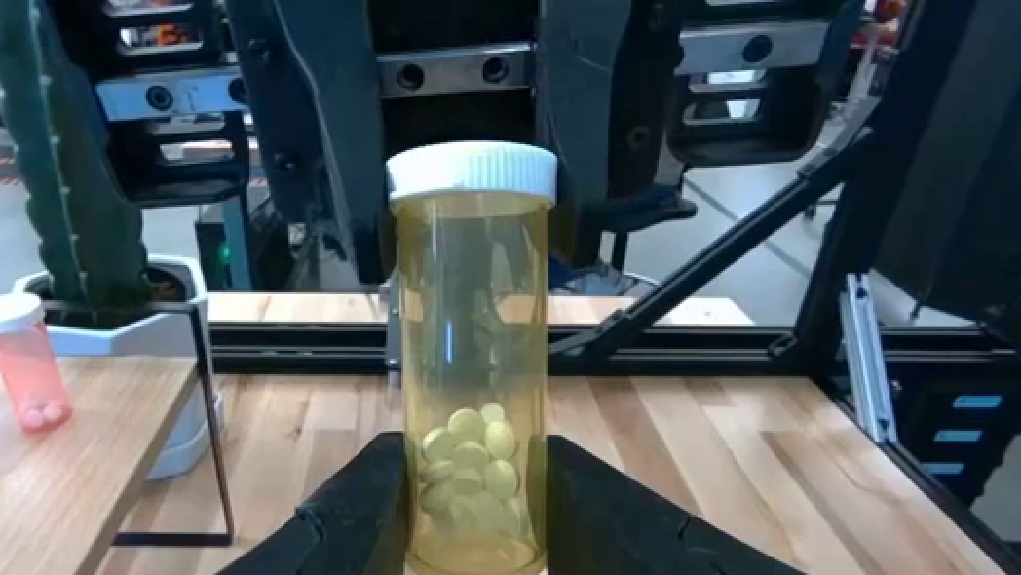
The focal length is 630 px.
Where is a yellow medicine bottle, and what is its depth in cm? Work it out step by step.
Location: (470, 186)
Opposite edges: (402, 364), (546, 364)
Size in pixels = 546 - 402 = 144 px
Actual size ≈ 2.3 cm
Depth = focal length * actual size / size in pixels = 630 * 2.3 / 144 = 10.1 cm
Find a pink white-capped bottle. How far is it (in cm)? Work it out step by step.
Location: (6, 314)
Opposite edges: (1, 295), (46, 430)
Size in pixels = sqrt((46 - 1)^2 + (430 - 295)^2) = 142 px
Actual size ≈ 6.6 cm
Depth = focal length * actual size / size in pixels = 630 * 6.6 / 142 = 29.3 cm
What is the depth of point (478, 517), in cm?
9.5
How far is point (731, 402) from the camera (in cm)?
58.8
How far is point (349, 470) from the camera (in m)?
0.09
